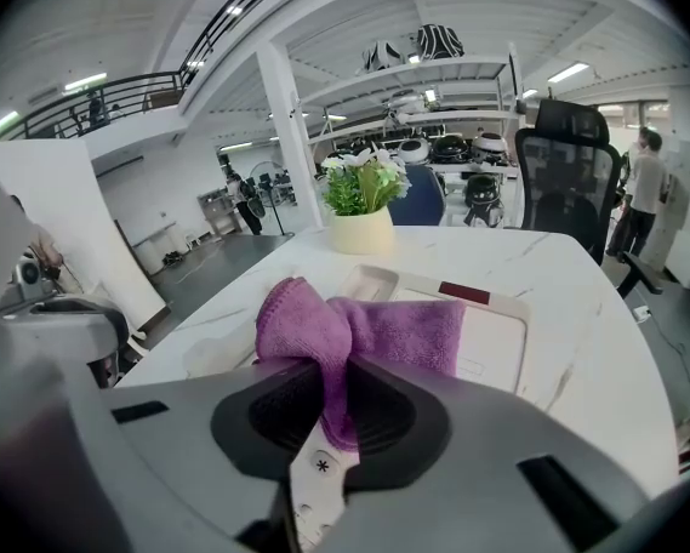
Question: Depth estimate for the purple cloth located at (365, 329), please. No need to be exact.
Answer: Approximately 11 centimeters

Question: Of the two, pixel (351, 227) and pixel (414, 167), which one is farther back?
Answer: Pixel (414, 167)

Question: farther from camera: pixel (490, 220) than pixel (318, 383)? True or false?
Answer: True

